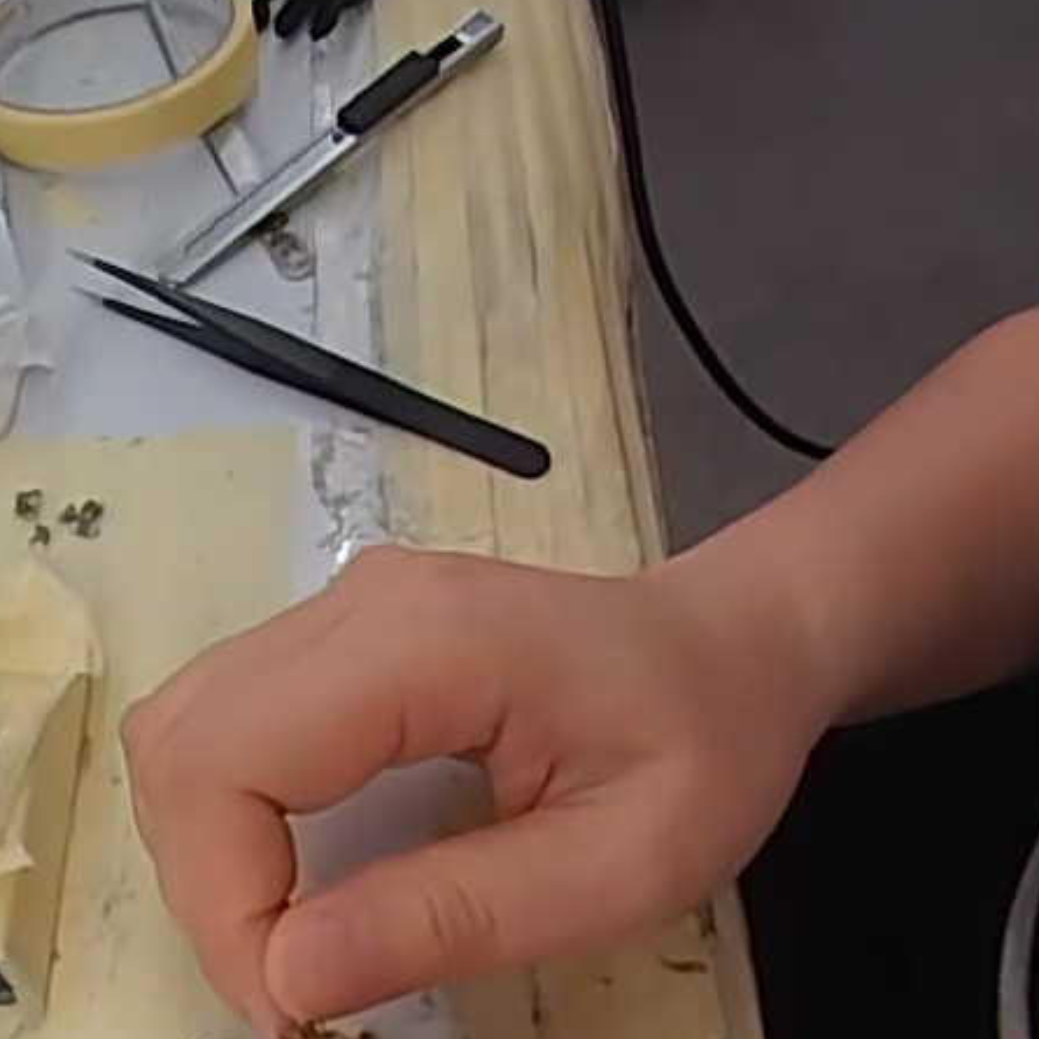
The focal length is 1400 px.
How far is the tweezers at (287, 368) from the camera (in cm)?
34.4
